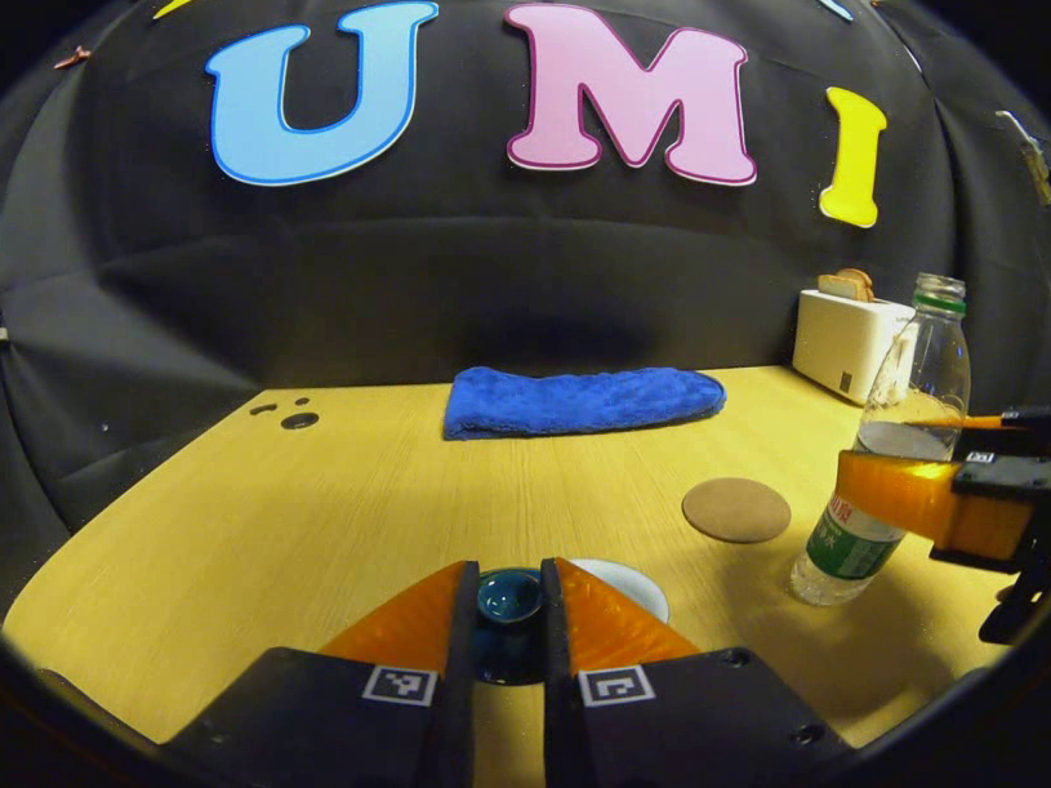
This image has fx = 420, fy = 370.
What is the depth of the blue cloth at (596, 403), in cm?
54.4
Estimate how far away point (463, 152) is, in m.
0.46
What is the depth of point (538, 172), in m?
0.48
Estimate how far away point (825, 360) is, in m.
0.54
